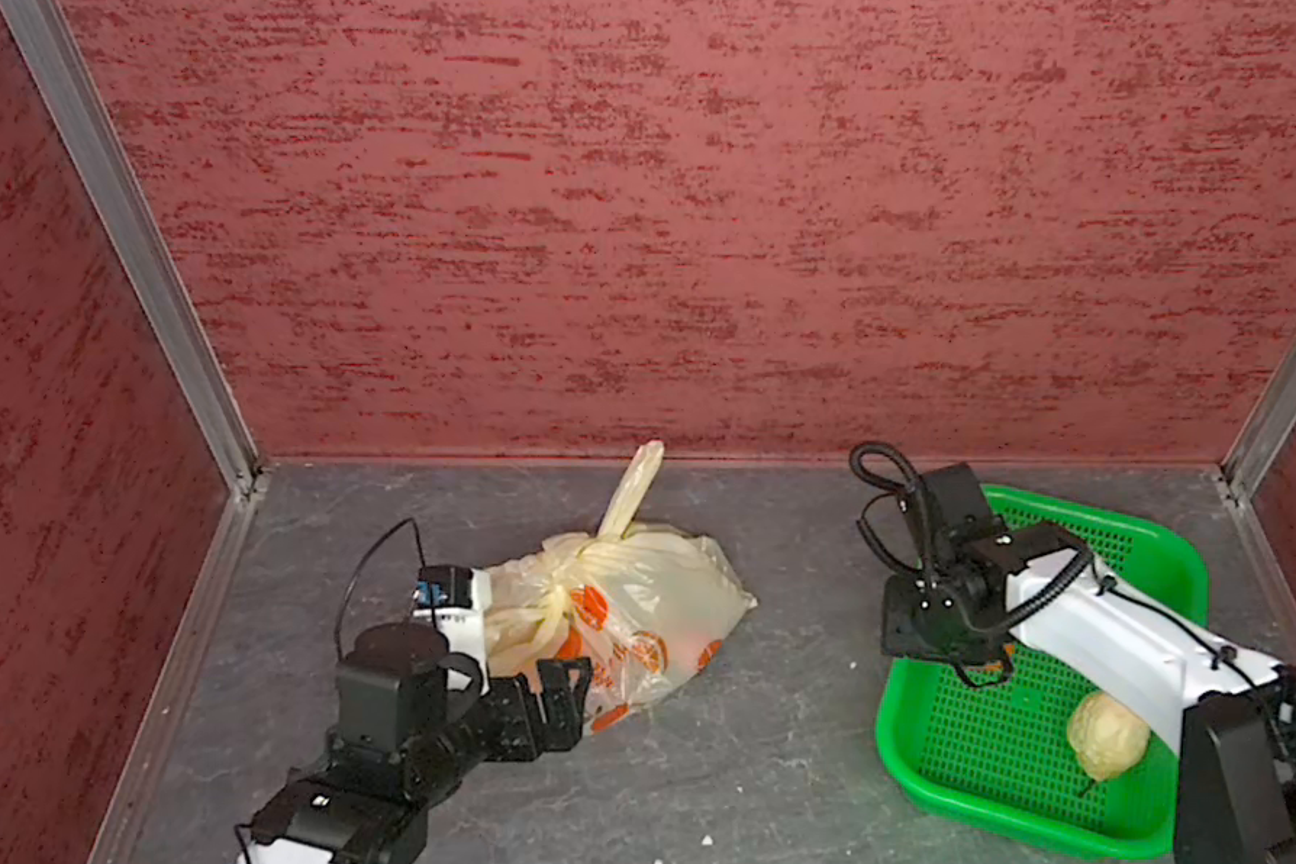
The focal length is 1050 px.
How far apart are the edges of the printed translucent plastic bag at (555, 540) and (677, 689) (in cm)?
18.2
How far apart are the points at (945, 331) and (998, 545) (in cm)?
46.1
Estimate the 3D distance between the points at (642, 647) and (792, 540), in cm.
26.7
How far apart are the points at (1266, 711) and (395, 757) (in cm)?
48.0
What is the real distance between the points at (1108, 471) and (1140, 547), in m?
0.22
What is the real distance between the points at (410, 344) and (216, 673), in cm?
39.8
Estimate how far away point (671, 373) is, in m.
1.17
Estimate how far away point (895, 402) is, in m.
1.20
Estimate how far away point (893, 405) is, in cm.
120.3
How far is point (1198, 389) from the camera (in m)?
1.19
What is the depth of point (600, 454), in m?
1.28
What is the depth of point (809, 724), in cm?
102.4
